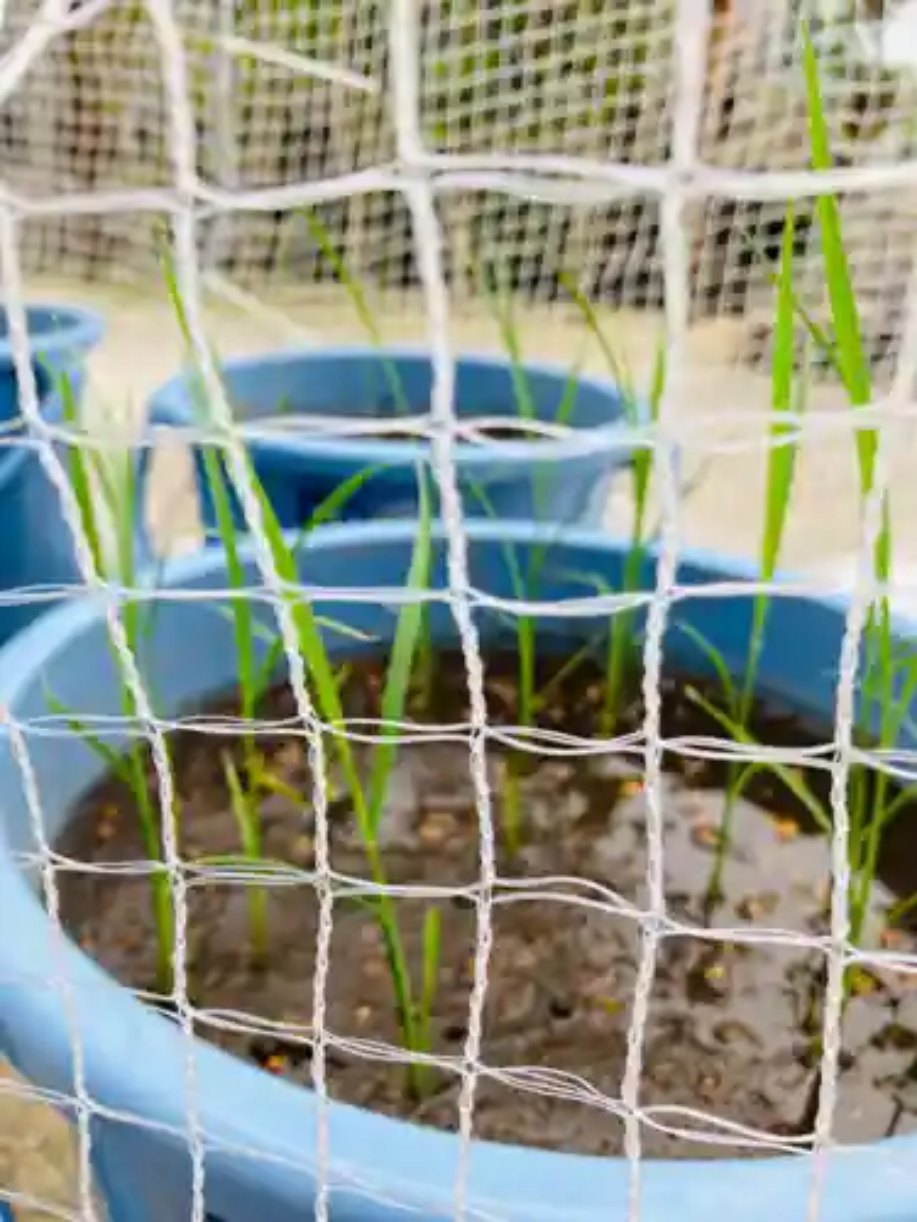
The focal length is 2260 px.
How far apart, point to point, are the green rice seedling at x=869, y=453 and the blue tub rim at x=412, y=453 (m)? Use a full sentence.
From the green rice seedling at x=869, y=453 to the blue tub rim at x=412, y=453 it is 0.59 metres.
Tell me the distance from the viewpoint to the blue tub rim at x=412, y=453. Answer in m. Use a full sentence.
The distance from the camera to the blue tub rim at x=412, y=453 is 1.64 metres.
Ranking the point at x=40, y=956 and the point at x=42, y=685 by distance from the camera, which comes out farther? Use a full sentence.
From the camera's viewpoint, the farther of the point at x=40, y=956 and the point at x=42, y=685 is the point at x=42, y=685.
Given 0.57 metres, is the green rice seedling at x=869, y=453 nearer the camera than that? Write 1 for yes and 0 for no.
0
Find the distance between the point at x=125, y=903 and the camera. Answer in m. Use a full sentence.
The point at x=125, y=903 has a depth from the camera of 1.29 metres.
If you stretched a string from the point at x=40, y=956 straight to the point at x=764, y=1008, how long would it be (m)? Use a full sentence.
The straight-line distance between the point at x=40, y=956 and the point at x=764, y=1008 is 0.39 metres.
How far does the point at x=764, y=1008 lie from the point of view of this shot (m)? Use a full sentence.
From where the picture was taken, the point at x=764, y=1008 is about 1.23 metres away.
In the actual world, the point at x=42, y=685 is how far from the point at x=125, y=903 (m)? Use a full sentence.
From the point at x=42, y=685 to the point at x=125, y=903 it is 0.13 metres.
